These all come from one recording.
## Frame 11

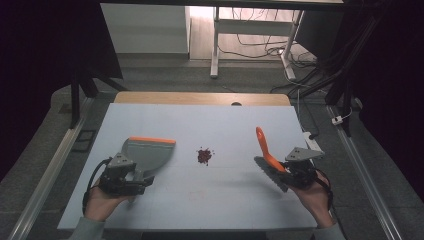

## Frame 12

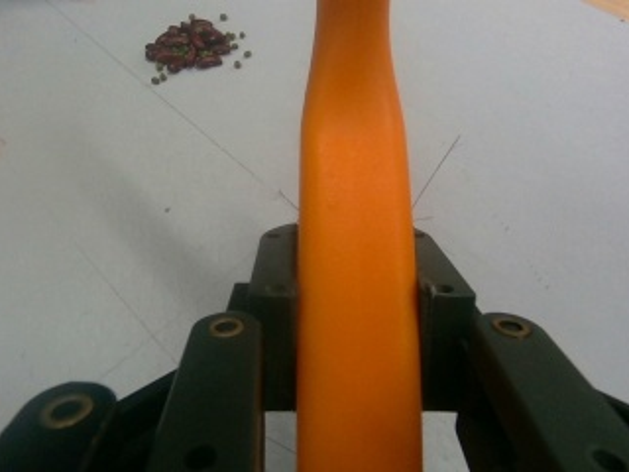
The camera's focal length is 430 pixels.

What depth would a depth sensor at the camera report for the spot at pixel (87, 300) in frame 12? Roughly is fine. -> 19 cm.
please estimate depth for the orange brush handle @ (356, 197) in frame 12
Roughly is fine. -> 9 cm.
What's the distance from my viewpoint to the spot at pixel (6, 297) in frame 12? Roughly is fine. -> 19 cm.
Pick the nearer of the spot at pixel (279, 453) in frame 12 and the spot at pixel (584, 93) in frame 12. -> The spot at pixel (279, 453) in frame 12.
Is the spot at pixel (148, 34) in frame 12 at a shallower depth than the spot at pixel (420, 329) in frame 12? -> No.
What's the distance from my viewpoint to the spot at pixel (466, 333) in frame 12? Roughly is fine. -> 8 cm.
